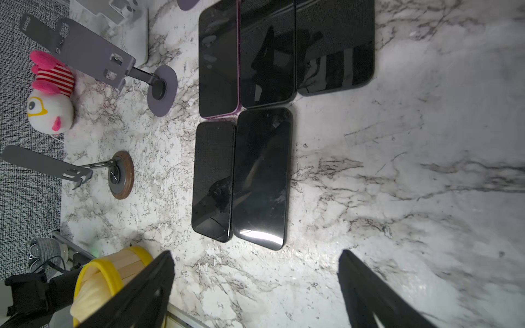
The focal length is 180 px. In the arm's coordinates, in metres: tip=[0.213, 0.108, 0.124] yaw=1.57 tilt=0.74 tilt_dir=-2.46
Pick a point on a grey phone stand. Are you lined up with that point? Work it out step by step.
Grey phone stand: pixel (73, 44)
Where the gripper would land if it went straight down: (306, 217)
Gap right in the picture ≈ -0.268 m
Gap up in the picture ≈ 0.201 m
Picture right, in the arm's axes = (cos(yaw), sin(yaw)) = (cos(1.57), sin(1.57)) = (0.001, 1.000)
Picture up, in the arm's axes = (-sin(yaw), cos(yaw)) = (-1.000, 0.001)
Move = gap right × picture right + gap up × picture up = -0.268 × (0.001, 1.000) + 0.201 × (-1.000, 0.001) = (-0.201, -0.268) m
Goal = tip + move = (0.213, 0.108) + (-0.201, -0.268) = (0.012, -0.160) m
Distance to move = √((-0.201)² + (-0.268)²) = 0.335 m
Lined up (within 0.02 m)? 0.335 ≥ 0.02, so no
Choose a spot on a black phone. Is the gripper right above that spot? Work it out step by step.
Black phone: pixel (267, 26)
Where the gripper would land if it went straight down: (306, 217)
Gap right in the picture ≈ -0.037 m
Gap up in the picture ≈ 0.202 m
Picture right, in the arm's axes = (cos(yaw), sin(yaw)) = (cos(1.57), sin(1.57)) = (0.001, 1.000)
Picture up, in the arm's axes = (-sin(yaw), cos(yaw)) = (-1.000, 0.001)
Move = gap right × picture right + gap up × picture up = -0.037 × (0.001, 1.000) + 0.202 × (-1.000, 0.001) = (-0.202, -0.037) m
Goal = tip + move = (0.213, 0.108) + (-0.202, -0.037) = (0.011, 0.071) m
Distance to move = √((-0.202)² + (-0.037)²) = 0.205 m
Lined up (within 0.02 m)? 0.205 ≥ 0.02, so no
